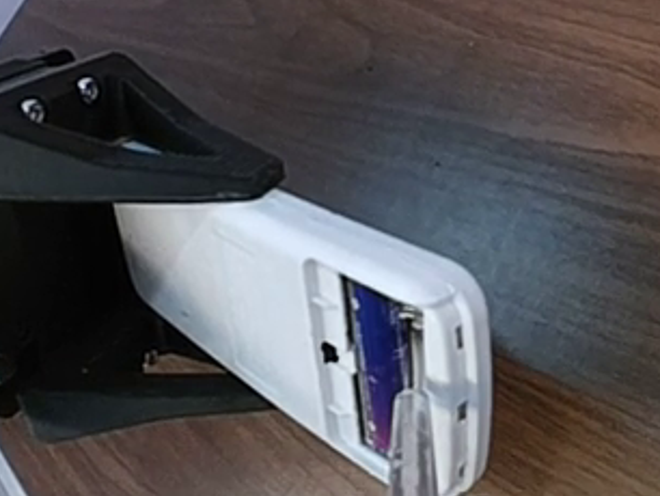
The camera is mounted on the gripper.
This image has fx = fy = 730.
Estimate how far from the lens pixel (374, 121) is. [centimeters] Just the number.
29.5

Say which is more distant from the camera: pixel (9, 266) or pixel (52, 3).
pixel (52, 3)

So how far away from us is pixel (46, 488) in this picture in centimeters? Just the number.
33.1

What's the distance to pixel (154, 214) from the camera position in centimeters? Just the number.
18.6

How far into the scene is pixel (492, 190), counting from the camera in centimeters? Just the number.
25.1

